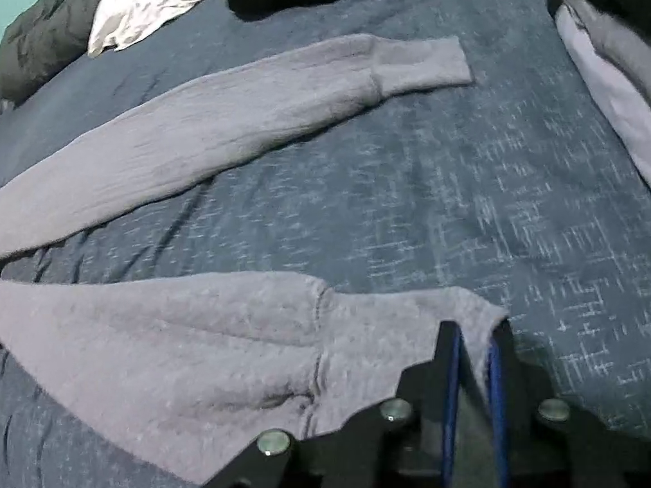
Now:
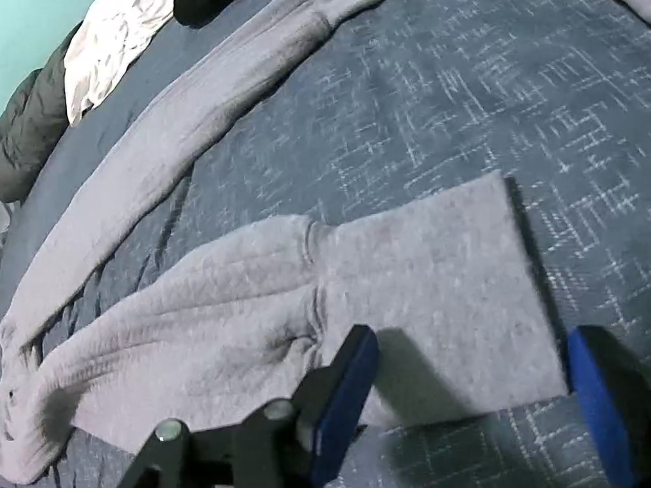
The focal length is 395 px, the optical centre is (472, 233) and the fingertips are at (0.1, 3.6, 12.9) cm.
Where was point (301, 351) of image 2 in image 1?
[297, 409]
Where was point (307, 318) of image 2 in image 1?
[307, 384]
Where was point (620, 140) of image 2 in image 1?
[611, 316]
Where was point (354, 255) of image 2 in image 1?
[361, 333]
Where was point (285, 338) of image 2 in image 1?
[282, 394]
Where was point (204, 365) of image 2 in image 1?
[192, 387]
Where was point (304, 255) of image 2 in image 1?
[313, 319]
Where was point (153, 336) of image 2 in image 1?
[137, 331]
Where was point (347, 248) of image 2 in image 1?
[355, 325]
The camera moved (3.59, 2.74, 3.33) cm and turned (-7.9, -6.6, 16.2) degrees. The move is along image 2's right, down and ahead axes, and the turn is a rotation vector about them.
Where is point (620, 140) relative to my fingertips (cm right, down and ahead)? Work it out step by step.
In image 1: (611, 316)
Lens distortion: too large to triangulate
Estimated depth ≈ 13.7 cm
Right of the camera ≈ 5.5 cm
Down from the camera ≈ -3.5 cm
From the fingertips = (right, down, depth) − fingertips = (5.5, -3.5, 13.7) − (0.1, 3.6, 12.9) = (5.4, -7.1, 0.8) cm
Between the fingers? no
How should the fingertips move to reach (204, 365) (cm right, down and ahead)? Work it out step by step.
In image 1: (192, 387)
Lens distortion: too large to triangulate
Estimated depth ≈ 15.0 cm
Right of the camera ≈ -12.9 cm
Down from the camera ≈ 6.4 cm
From the fingertips = (right, down, depth) − fingertips = (-12.9, 6.4, 15.0) − (0.1, 3.6, 12.9) = (-13.0, 2.8, 2.1) cm
Between the fingers? no
